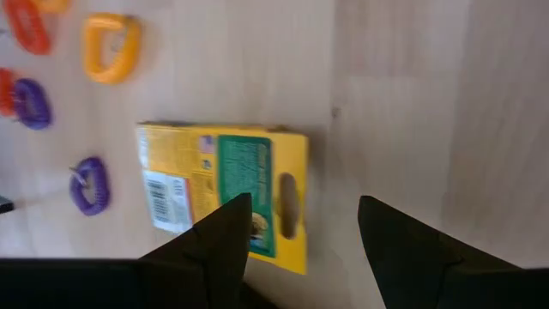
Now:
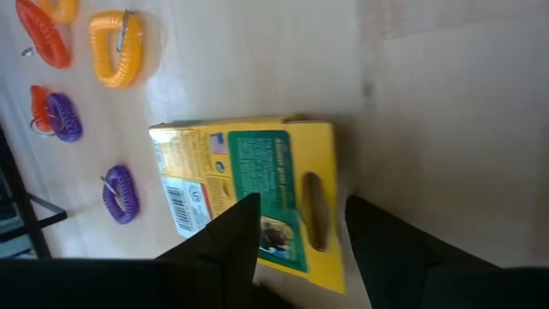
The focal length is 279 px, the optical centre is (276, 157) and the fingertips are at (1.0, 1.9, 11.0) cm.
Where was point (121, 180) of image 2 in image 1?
[95, 172]
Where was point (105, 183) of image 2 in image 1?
[75, 174]
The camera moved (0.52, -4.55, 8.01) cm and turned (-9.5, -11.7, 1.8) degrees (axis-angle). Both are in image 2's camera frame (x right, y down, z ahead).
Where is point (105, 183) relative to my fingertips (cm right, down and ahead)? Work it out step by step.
Same point in image 1: (75, 174)
Lens distortion: small
Without the rotation = (75, 174) rotated by (9.5, 11.7, -1.8) degrees = (151, 133)
Parallax in y = 133 - 183 = -50 px
Pixels from centre = 133 - 157 = -24 px
Depth = (focal length · move down - pixels from centre · move ahead) / parallax = (279 · (-4.55) - (-24) · 8.01) / (-50) = (-1269.45 - (-192.24)) / (-50) = -1077.21 / (-50) = 21.5 cm
Right of the camera ≈ -13.3 cm
Down from the camera ≈ 2.0 cm
From the fingertips = (right, down, depth) - fingertips = (-13.3, 2.0, 21.5) - (1.0, 1.9, 11.0) = (-14.3, 0.1, 10.5) cm
Between the fingers? no
